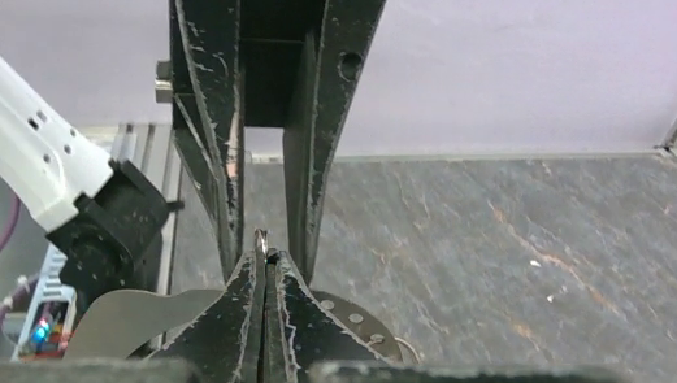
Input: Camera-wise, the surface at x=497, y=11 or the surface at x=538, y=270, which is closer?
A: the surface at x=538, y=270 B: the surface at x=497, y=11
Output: A
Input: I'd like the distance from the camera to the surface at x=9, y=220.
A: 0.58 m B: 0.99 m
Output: A
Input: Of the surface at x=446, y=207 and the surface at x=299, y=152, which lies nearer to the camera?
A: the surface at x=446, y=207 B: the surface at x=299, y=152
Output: B
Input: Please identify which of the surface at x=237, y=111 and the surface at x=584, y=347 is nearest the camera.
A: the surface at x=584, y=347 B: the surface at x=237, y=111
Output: B
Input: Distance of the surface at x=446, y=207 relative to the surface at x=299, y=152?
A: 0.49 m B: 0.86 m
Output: A
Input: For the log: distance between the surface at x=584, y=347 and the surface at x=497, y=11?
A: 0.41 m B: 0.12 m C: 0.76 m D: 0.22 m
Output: A
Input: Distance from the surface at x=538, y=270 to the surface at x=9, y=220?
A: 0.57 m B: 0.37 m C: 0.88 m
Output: A
